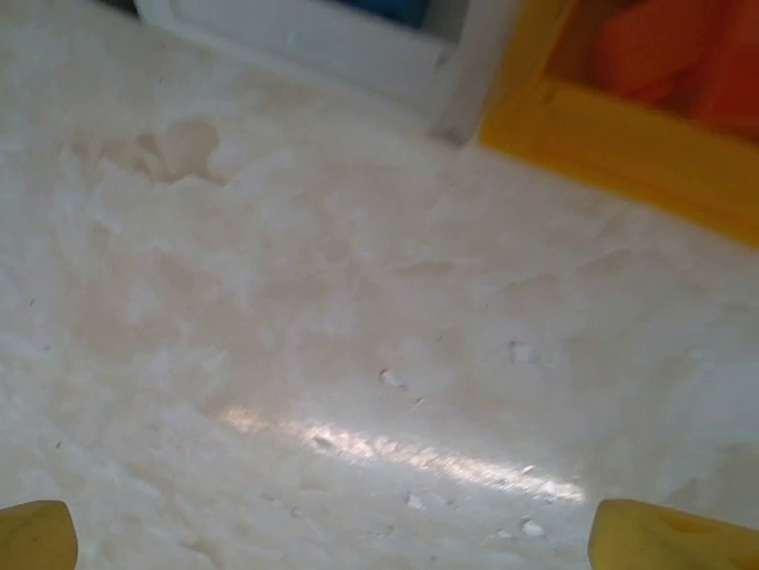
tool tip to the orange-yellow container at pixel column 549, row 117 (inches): 4.6
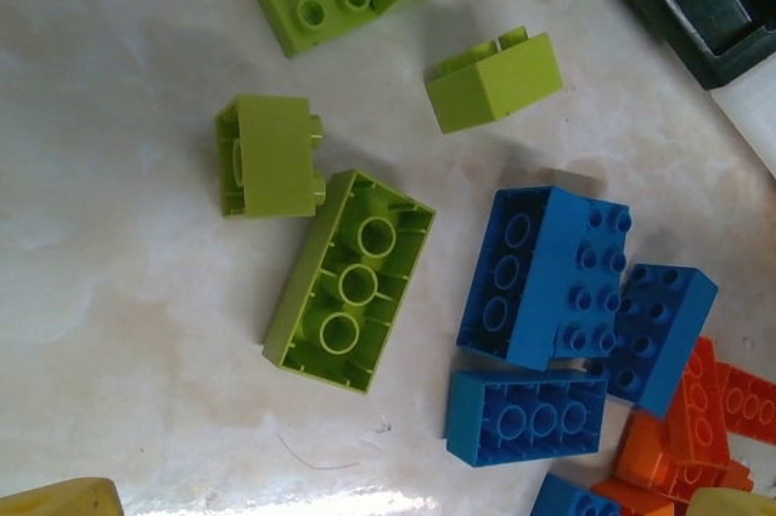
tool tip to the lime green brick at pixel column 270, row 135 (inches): 4.0
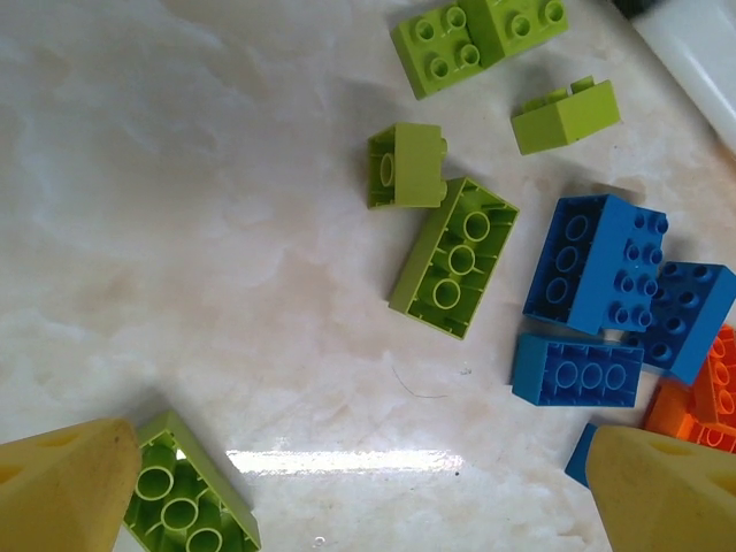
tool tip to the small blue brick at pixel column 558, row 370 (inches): 6.1
